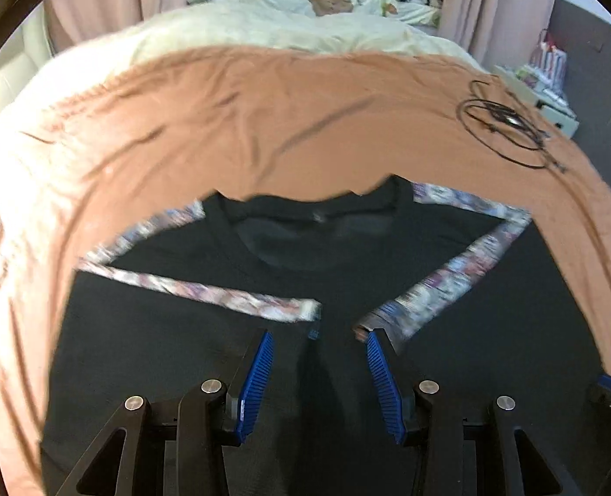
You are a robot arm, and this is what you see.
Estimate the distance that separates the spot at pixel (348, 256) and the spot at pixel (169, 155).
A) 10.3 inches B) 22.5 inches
A) 10.3 inches
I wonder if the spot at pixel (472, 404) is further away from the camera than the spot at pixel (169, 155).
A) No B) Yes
A) No
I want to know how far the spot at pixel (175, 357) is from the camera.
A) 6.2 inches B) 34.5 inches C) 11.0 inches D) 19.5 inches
A) 6.2 inches
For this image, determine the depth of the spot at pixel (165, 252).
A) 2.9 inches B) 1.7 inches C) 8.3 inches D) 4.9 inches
C) 8.3 inches
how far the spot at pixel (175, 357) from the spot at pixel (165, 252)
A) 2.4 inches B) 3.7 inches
B) 3.7 inches
